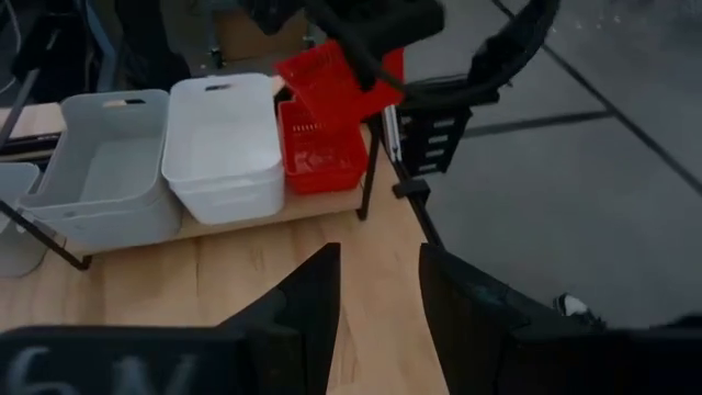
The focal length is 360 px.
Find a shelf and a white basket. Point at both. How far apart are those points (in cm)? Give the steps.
Shelf: at (275, 212), depth ≈ 48.9 cm
White basket: at (222, 144), depth ≈ 52.6 cm
Offset across the image ≈ 13.3 cm
Depth offset = 52.6 - 48.9 = 3.7 cm
Straight-line distance = √(offset across the image² + depth offset²) = √(13.3² + 3.7²) = 13.8 cm
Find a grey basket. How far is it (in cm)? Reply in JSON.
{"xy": [104, 165], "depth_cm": 51.2}
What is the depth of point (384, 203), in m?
0.579
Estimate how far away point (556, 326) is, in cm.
6.0
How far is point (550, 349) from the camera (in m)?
0.050
